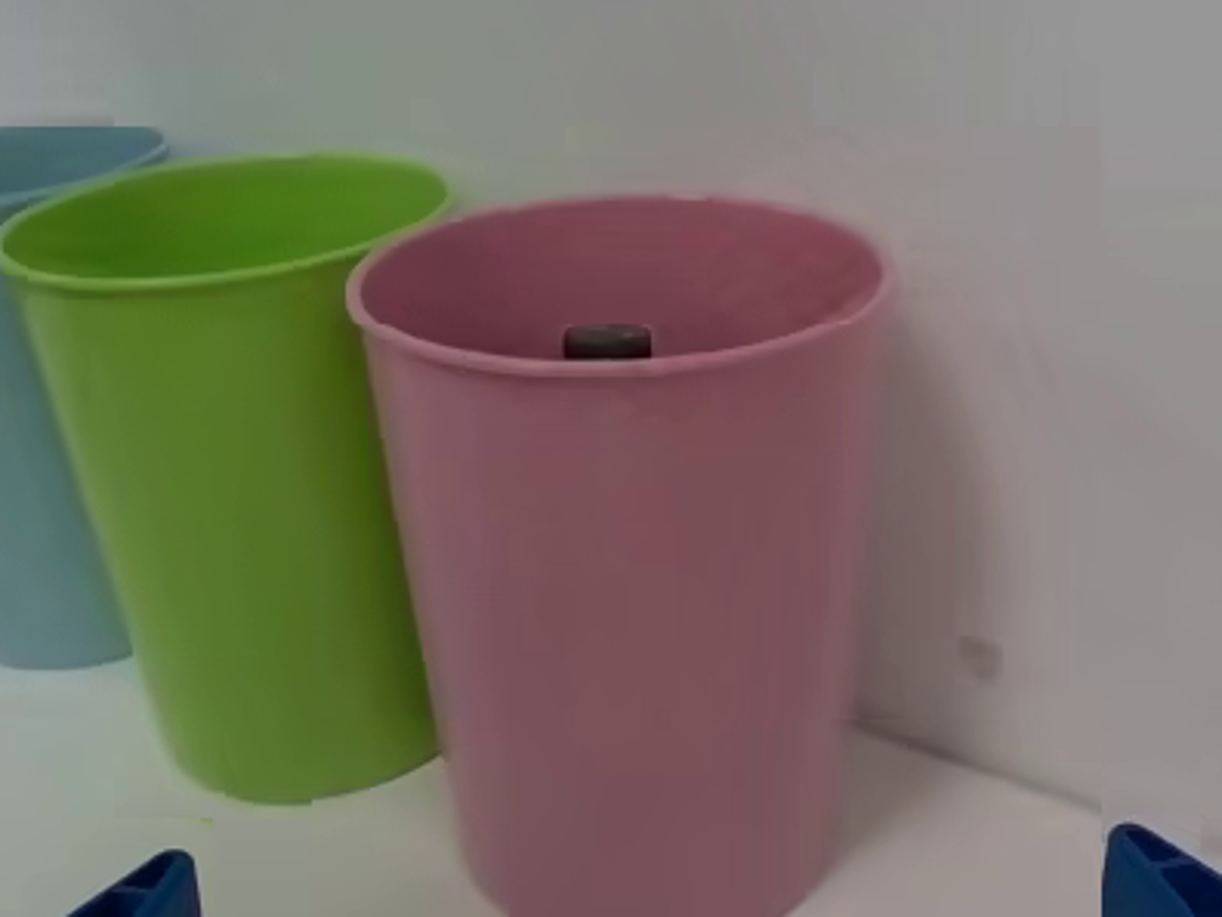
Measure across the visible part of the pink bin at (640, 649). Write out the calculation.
Actual size: about 14.1 cm
Opposite edges: (422, 617), (863, 523)
Size in the image = sqrt((863 - 422)^2 + (617 - 523)^2) = 451 px
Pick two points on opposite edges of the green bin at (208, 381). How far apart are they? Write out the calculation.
Actual size: about 26.2 cm
Opposite edges: (222, 162), (222, 788)
Size in the image = 788 - 162 = 626 px
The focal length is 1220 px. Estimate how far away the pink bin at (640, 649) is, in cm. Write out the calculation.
Distance = focal length * actual size / size in the image = 1220 * 14.1 / 451 = 38.1 cm
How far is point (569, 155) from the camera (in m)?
0.477
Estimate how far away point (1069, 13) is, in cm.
36.3
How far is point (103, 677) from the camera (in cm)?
57.1
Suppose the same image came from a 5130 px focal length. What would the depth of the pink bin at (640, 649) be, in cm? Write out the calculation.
Distance = focal length * actual size / size in the image = 5130 * 14.1 / 451 = 160.4 cm
